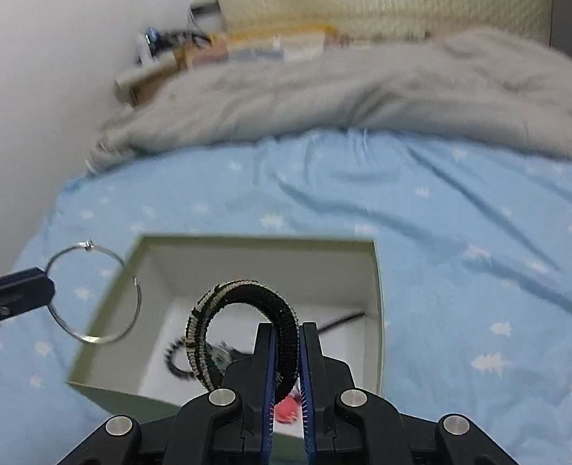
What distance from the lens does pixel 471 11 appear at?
1.175m

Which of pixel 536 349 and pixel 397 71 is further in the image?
pixel 397 71

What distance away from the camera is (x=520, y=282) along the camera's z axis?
1.107ft

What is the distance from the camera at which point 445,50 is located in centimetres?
97.3

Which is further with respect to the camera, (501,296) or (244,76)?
(244,76)

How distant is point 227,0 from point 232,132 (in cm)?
125.1

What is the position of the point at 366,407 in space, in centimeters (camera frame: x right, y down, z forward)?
(1.9, 4.2, 7.0)

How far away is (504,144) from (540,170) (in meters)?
0.095

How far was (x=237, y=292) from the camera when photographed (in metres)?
0.119

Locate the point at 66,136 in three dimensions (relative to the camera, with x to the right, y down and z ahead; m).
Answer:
(-0.893, -0.403, 1.111)

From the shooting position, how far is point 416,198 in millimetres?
479

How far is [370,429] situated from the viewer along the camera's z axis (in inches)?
2.47

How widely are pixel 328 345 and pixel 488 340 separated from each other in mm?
177

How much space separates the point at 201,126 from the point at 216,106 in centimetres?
8.4

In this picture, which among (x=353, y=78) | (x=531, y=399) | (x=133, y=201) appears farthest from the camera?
(x=353, y=78)

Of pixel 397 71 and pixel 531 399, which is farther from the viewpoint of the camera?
pixel 397 71

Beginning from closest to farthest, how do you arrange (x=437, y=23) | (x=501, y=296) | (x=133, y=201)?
(x=501, y=296) < (x=133, y=201) < (x=437, y=23)

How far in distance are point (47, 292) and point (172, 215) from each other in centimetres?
39.4

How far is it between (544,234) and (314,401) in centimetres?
49.0

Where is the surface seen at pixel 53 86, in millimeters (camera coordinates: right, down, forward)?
(-912, -590, 990)

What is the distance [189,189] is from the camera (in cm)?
59.3

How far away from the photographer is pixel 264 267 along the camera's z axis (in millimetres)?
334

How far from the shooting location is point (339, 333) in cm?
34.0
